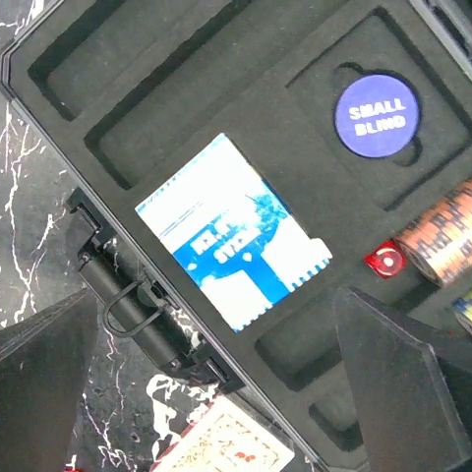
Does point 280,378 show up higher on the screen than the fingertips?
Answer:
no
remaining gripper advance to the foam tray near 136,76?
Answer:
14.3 centimeters
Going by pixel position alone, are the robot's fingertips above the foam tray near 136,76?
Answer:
no
